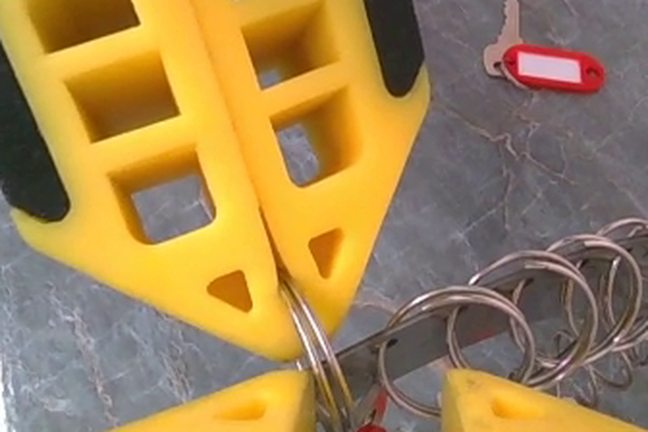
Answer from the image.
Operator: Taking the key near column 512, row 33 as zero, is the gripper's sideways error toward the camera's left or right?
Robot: left
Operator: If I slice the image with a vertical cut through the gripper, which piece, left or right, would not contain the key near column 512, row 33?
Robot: left
